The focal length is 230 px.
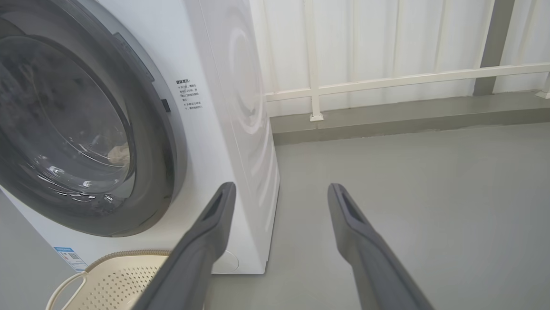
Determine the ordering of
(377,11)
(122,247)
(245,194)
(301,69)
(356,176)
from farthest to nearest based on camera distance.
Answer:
(301,69) → (377,11) → (356,176) → (122,247) → (245,194)

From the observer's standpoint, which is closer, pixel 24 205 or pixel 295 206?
pixel 24 205

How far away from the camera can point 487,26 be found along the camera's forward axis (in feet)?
3.46

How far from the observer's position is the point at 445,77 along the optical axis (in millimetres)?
1169

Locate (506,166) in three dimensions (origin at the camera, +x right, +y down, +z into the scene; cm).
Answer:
(84.2, 4.2, 82.4)

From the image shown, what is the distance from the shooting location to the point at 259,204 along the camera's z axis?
59.6cm

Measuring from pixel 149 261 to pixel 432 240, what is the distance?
2.408 ft

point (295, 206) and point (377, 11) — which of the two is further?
point (377, 11)

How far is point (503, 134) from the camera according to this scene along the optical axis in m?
1.03

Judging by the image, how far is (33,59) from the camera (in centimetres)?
36.9

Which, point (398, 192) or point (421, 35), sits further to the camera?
point (421, 35)

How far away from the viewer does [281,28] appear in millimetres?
1244

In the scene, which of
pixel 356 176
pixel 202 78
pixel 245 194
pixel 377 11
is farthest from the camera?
pixel 377 11

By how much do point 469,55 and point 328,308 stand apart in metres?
1.32

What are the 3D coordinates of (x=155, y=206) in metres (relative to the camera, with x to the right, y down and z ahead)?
(-0.225, 0.096, 0.430)

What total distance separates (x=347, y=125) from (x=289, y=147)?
0.32m

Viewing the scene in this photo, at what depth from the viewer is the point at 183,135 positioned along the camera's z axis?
40.0 cm

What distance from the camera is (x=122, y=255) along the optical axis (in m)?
0.56

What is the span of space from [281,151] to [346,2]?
0.78m

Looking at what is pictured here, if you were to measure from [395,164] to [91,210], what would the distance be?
3.333 feet

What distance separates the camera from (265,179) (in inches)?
26.78

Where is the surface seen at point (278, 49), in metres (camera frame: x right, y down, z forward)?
(0.015, -0.564, 1.288)

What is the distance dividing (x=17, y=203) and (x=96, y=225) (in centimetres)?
27.5
